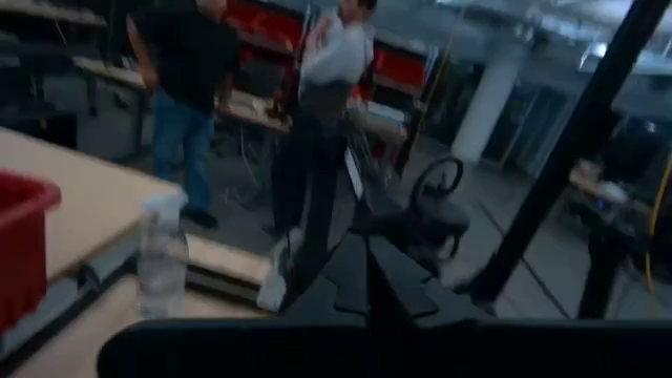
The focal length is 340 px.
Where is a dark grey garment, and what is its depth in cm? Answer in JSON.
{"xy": [322, 100], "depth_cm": 221.8}
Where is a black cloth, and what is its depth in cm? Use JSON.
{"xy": [194, 42], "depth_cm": 211.3}
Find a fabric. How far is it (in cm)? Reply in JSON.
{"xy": [183, 125], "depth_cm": 230.4}
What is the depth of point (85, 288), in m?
0.644
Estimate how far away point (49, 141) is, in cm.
234.1
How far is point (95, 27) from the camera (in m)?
3.654
